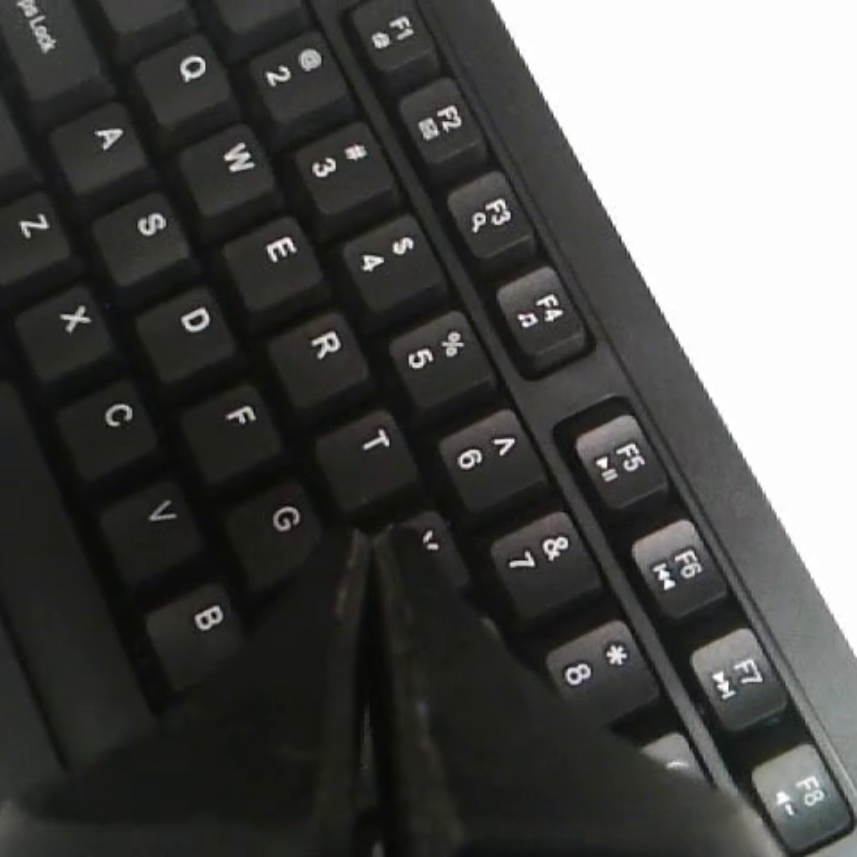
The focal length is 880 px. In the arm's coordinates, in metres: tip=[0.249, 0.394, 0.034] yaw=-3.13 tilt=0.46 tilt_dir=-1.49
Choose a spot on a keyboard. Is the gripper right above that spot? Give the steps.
Keyboard: at (175, 286)
Spot straight below the gripper: (370, 612)
Error right in the image: about -0.035 m
Error up in the image: about 0.055 m
Image right, in the arm's axes = (cos(yaw), sin(yaw)) = (cos(-3.13), sin(-3.13)) = (-1.000, -0.012)
Image up, in the arm's axes = (-sin(yaw), cos(yaw)) = (0.012, -1.000)
Move = error right * image right + error up * image up = -0.035 * (-1.000, -0.012) + 0.055 * (0.012, -1.000) = (0.036, -0.055) m
Goal = tip + move = (0.249, 0.394) + (0.036, -0.055) = (0.285, 0.339) m
Length of the move = sqrt(0.036^2 + (-0.055)^2) = 0.066 m
Lined up (within 0.02 m)? 0.066 >= 0.02, so no
